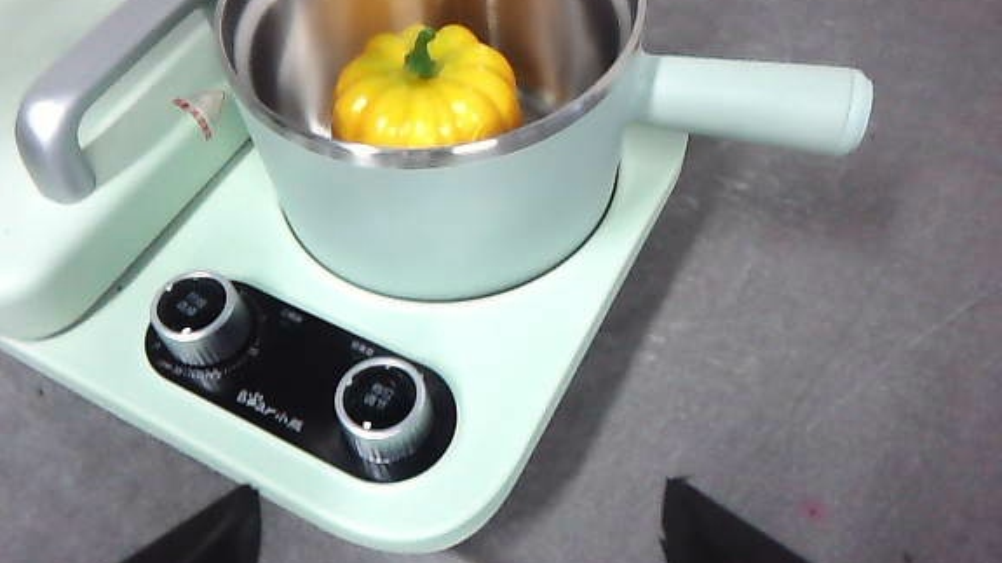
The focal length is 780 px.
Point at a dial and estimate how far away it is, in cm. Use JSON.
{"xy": [203, 321], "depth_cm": 29.7}
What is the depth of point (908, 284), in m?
0.372
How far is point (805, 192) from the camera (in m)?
0.406
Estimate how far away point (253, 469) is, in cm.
28.6
